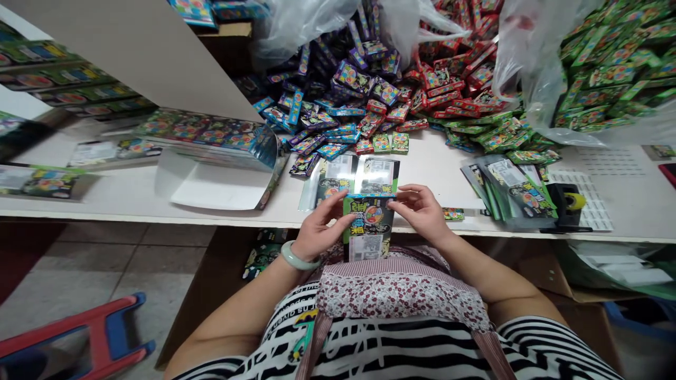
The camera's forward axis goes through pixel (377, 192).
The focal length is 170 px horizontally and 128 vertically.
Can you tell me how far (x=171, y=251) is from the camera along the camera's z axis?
939 mm

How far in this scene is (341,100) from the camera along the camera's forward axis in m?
0.442

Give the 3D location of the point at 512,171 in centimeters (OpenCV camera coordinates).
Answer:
(32.8, -6.6, 41.2)

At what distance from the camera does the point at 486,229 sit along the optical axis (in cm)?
38.9

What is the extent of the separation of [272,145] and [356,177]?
19.6 cm

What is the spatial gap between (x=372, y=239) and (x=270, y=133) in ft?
1.128

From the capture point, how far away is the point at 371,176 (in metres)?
0.417

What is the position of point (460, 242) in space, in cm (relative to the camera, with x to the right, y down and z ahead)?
(13.0, 10.6, 26.7)

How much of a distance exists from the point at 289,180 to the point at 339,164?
0.128m

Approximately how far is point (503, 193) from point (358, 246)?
36.3cm

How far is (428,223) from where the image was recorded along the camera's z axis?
0.254 m

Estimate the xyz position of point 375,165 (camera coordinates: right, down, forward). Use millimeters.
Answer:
(-4, -86, 428)

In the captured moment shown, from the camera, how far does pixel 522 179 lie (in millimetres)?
407

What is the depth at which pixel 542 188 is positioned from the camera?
0.406 m

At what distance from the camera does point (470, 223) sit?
39.8 cm

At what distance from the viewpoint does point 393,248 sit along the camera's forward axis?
0.368 meters

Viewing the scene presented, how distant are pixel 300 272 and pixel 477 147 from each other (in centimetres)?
55.0
